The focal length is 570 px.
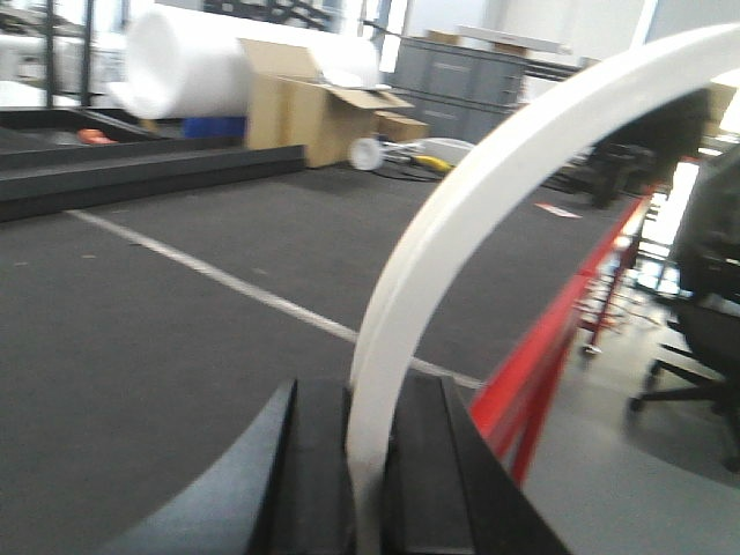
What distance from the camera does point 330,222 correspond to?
1445 mm

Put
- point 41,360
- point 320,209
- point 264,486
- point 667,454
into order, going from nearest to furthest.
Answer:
point 264,486
point 41,360
point 320,209
point 667,454

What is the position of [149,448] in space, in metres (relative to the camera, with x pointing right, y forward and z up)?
(-0.215, 0.604, -0.204)

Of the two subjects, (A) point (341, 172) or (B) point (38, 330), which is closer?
(B) point (38, 330)

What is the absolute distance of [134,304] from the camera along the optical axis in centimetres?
88.9

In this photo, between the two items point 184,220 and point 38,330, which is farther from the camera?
point 184,220

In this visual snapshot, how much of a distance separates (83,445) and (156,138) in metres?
1.542

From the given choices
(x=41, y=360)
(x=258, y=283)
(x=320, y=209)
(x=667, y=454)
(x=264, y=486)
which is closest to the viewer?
(x=264, y=486)

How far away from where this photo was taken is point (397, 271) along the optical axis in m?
0.105

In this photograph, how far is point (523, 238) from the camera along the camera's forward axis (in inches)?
61.75

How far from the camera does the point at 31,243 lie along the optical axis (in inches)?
41.11

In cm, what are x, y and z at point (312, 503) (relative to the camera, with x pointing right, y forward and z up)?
(-0.7, 8.7, -3.8)

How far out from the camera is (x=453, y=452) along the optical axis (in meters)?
0.094

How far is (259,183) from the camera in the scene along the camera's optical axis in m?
1.713

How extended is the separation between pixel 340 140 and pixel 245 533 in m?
2.145

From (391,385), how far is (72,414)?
641 millimetres

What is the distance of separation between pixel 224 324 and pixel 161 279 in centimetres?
18.6

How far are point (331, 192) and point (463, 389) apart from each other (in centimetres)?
108.3

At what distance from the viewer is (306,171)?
6.510 feet

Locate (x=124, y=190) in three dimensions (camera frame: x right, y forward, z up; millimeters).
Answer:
(-535, 1334, 144)

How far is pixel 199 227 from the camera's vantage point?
126.0cm

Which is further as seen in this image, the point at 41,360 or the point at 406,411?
the point at 41,360

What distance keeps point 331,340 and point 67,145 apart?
1.397m
